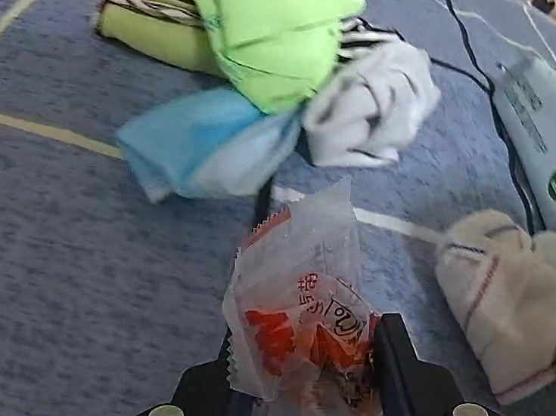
Could you tell me how long the blue cloth at (x=207, y=144) is in the real world?
(1) 73 millimeters
(2) 35 millimeters
Answer:
(1)
What depth does the camera see the blue cloth at (x=207, y=144) at?
(1) 167 millimeters
(2) 253 millimeters
Answer:
(1)
Find the distance between the white towel roll at (x=375, y=103) and the camera.
(1) 111 millimeters
(2) 202 millimeters
(3) 62 millimeters
Answer:
(2)
